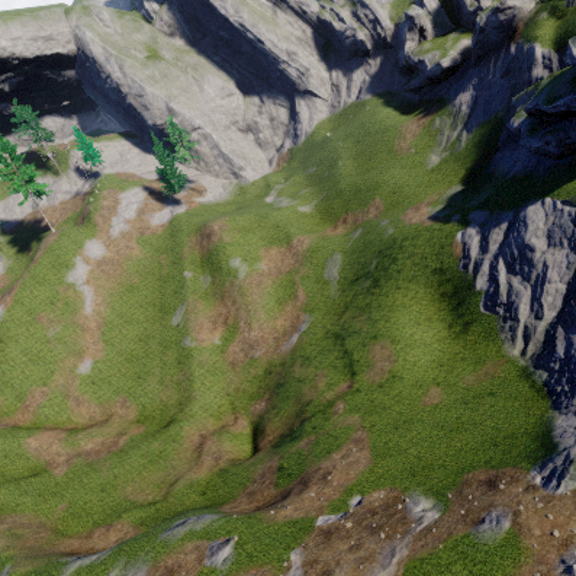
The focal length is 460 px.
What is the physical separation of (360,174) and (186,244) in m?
24.6

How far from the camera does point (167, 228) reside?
215 feet

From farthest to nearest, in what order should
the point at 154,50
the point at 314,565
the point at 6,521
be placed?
the point at 154,50
the point at 6,521
the point at 314,565

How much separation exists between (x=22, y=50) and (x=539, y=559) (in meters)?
91.0

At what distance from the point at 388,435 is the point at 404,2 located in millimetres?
68611

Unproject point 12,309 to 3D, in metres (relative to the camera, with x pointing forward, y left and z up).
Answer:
(56.36, 33.00, -2.66)

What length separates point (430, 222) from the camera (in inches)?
1700

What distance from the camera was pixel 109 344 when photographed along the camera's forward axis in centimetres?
5389

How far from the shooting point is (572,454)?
2033 centimetres

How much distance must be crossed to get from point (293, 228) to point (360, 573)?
4351 centimetres

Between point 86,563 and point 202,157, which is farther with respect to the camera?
point 202,157

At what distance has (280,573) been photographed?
69.3 ft

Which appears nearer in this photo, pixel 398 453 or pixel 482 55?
pixel 398 453

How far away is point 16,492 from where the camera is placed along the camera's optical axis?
3767cm

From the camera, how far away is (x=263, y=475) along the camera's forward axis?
33.3 meters

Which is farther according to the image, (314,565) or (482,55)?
(482,55)

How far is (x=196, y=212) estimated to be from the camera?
220ft

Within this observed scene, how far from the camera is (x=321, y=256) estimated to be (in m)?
52.3

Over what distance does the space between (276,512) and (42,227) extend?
202 ft

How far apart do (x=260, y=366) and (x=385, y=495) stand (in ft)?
75.9

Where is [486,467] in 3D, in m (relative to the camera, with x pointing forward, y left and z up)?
(23.55, -10.28, -9.29)

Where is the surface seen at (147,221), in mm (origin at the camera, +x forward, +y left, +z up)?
(66906, 20004, 9472)

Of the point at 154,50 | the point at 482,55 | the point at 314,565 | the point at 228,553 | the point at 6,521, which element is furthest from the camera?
the point at 154,50
